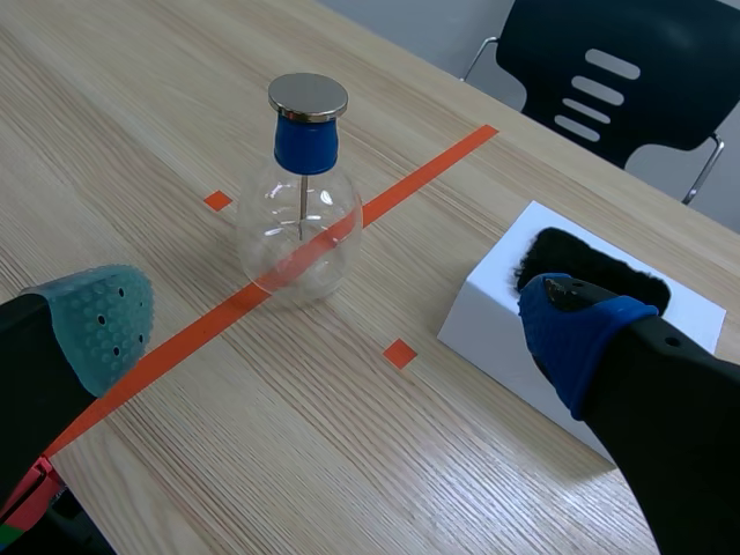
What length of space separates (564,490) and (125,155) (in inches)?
18.43

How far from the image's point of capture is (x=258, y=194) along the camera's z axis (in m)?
0.309

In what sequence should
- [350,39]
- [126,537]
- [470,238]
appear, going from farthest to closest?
[350,39], [470,238], [126,537]

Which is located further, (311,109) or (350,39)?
(350,39)

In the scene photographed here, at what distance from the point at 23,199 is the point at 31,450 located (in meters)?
0.395

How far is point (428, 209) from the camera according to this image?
44.8 cm

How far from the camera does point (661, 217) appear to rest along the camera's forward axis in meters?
0.501

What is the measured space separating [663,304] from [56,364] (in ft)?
1.077

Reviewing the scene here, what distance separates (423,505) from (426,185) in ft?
1.000

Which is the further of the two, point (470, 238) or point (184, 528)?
point (470, 238)

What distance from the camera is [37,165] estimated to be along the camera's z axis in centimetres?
40.6

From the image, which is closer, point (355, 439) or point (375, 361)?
point (355, 439)

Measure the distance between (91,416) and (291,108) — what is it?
0.227 meters

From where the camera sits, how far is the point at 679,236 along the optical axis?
485 millimetres

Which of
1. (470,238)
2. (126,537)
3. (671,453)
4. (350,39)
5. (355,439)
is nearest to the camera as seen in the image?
(671,453)

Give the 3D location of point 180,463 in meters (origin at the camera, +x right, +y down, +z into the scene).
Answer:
(-0.120, 0.115, 0.274)

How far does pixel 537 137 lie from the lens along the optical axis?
56.2 cm

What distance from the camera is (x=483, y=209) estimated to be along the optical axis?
0.461 metres

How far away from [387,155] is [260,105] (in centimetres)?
15.8

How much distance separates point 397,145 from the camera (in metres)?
0.507

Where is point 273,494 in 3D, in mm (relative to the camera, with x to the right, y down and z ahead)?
(-63, 133, 272)

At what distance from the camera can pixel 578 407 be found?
3.70 inches

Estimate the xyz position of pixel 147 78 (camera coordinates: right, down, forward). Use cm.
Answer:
(-26.3, -22.6, 51.2)
